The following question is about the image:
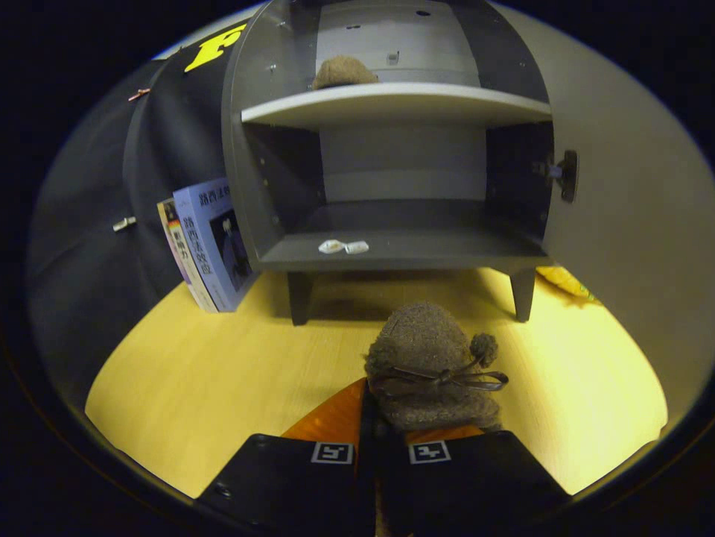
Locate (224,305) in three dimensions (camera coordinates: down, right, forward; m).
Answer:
(0.076, -0.254, 0.411)

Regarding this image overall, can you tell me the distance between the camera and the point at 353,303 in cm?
40.7

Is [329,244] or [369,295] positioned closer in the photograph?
[329,244]

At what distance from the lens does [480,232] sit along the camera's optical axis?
11.61 inches

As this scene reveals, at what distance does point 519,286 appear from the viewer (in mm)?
286

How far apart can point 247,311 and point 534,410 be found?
0.48 m

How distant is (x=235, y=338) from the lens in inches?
13.93

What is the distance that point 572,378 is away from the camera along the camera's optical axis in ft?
0.62

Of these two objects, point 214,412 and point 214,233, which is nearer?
point 214,412

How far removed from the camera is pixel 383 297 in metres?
0.41

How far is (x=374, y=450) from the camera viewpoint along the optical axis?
65 mm

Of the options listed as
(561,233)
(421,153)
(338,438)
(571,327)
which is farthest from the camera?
(421,153)

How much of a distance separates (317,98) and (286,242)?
0.21 metres

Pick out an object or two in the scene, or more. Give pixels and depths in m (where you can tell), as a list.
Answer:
- small brown fuzzy shoe (431, 365)
- grey shoe cabinet (392, 257): 0.253 m
- small white packet (338, 246): 0.293 m
- knob (566, 175): 0.153 m
- yellow wooden tabletop (214, 365): 0.299 m

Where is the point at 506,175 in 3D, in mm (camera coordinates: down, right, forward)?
(-179, 237, 320)

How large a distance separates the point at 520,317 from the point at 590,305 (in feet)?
0.65

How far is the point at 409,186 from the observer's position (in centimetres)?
47.3

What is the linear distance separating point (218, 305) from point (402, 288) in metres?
0.35
